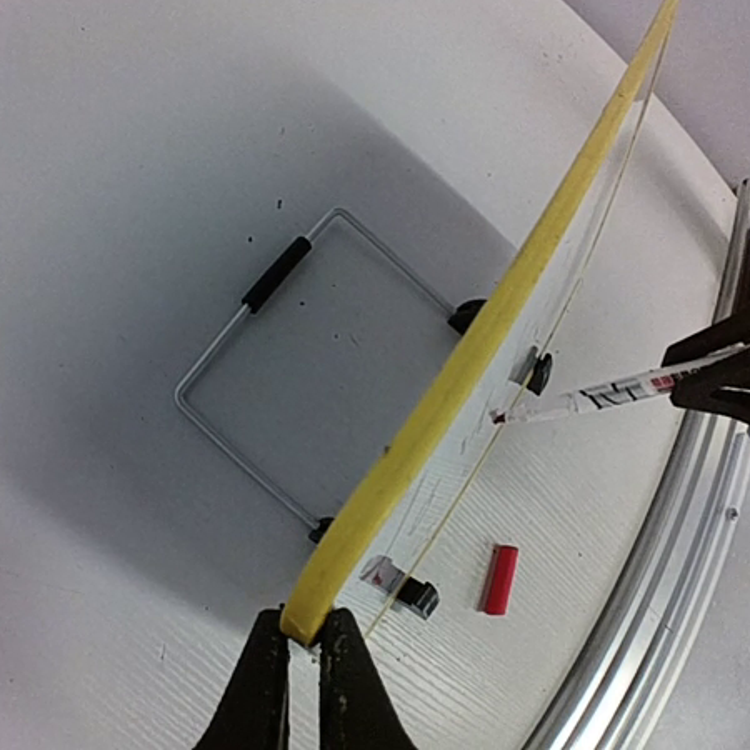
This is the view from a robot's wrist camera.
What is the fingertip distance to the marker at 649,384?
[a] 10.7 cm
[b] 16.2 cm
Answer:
b
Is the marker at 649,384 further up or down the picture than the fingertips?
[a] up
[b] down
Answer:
a
